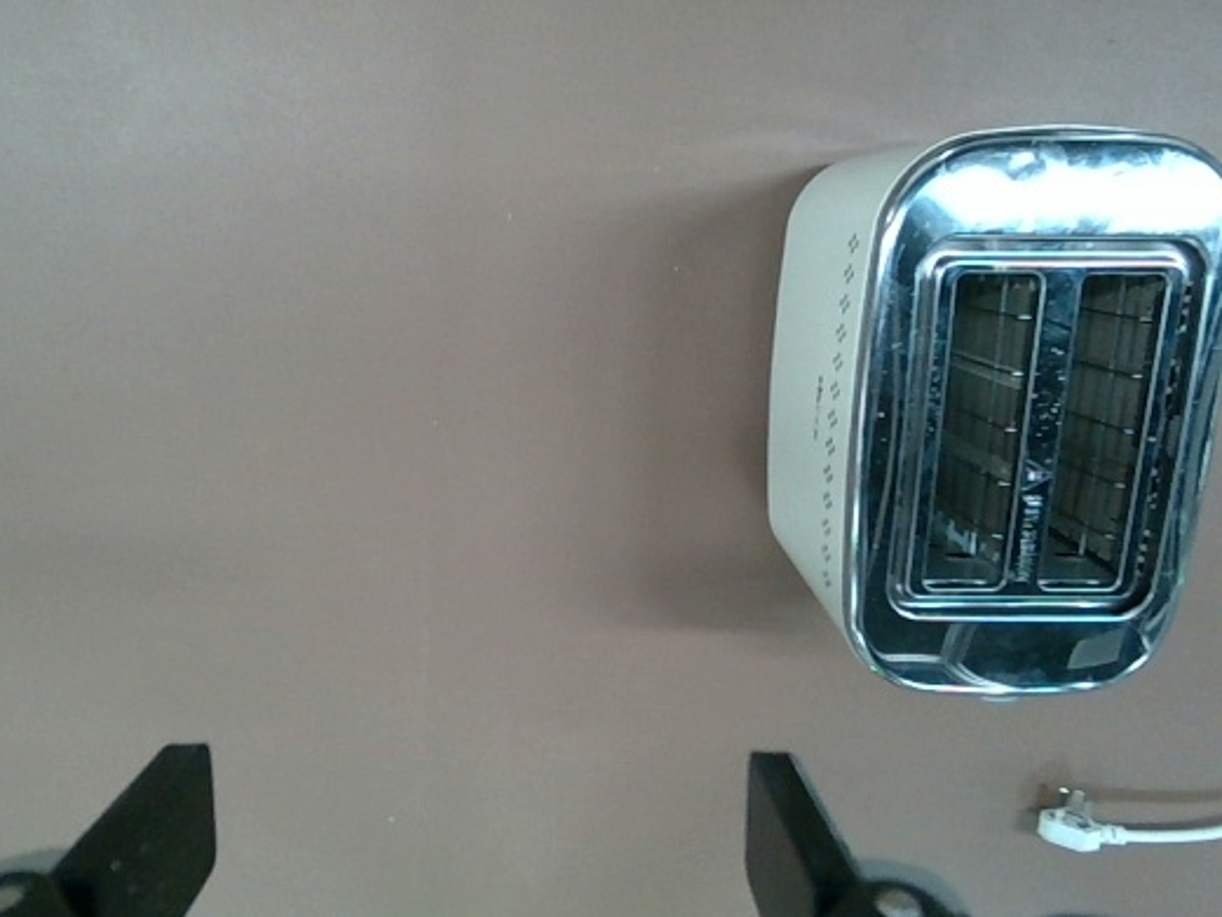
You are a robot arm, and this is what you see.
The distance between the lens and the toaster is 0.39m.
From the image, the width of the toaster is estimated at 0.21m.
